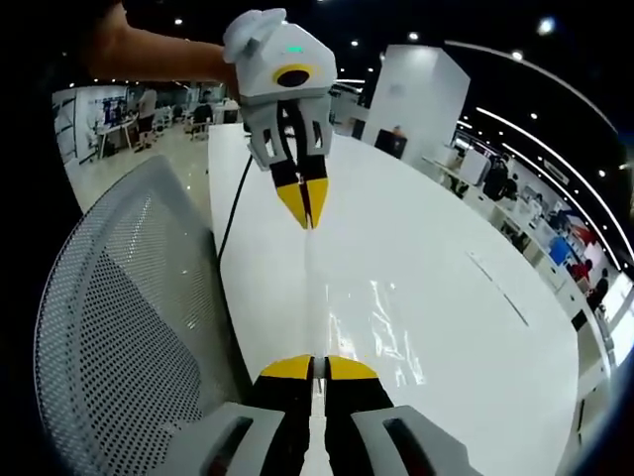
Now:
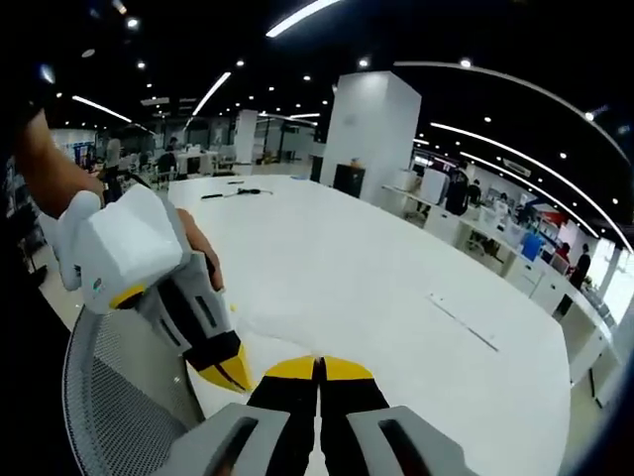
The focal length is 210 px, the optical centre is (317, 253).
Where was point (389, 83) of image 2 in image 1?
[439, 60]
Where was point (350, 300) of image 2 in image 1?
[399, 238]
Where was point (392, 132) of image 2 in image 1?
[438, 107]
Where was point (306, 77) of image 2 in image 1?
[353, 42]
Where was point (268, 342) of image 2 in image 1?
[319, 258]
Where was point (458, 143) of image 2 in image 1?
[501, 133]
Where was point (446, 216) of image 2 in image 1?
[482, 199]
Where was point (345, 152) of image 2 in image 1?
[388, 119]
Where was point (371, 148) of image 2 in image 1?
[416, 119]
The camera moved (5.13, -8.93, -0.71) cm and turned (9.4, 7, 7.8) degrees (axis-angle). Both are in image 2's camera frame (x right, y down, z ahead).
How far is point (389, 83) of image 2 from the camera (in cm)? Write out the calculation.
Match in image 1: (439, 60)
Lens distortion: too large to triangulate
Estimated depth: about 200.8 cm
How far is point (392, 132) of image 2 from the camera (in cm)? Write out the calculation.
Match in image 1: (438, 107)
Lens distortion: too large to triangulate
Estimated depth: about 243.5 cm
